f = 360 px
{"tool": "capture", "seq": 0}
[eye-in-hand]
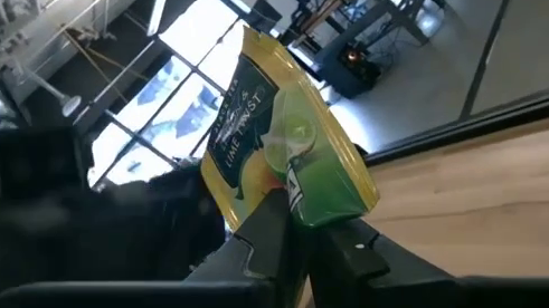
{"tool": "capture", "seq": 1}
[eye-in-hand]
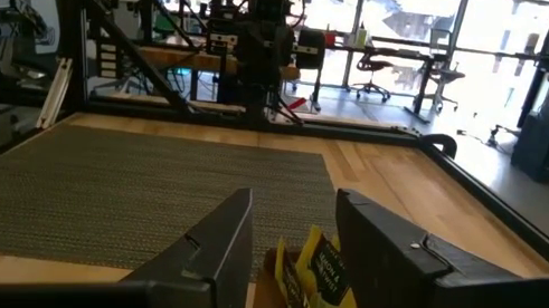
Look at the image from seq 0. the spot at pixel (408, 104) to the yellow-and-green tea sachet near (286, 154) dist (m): 2.99
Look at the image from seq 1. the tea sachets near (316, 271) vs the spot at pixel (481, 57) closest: tea sachets near (316, 271)
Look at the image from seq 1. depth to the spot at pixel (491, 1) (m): 4.14
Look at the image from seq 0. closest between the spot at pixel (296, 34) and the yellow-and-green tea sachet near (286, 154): yellow-and-green tea sachet near (286, 154)
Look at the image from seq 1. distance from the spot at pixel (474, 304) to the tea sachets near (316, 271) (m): 0.22
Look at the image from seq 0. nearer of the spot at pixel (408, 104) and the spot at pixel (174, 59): spot at pixel (408, 104)
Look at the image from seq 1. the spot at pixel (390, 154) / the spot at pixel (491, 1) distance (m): 4.42
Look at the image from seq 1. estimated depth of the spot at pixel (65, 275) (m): 0.32
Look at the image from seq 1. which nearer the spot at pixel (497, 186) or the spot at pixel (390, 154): spot at pixel (390, 154)
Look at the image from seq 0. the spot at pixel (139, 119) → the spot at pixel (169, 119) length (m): 0.37
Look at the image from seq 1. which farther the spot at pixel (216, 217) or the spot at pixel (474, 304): spot at pixel (216, 217)
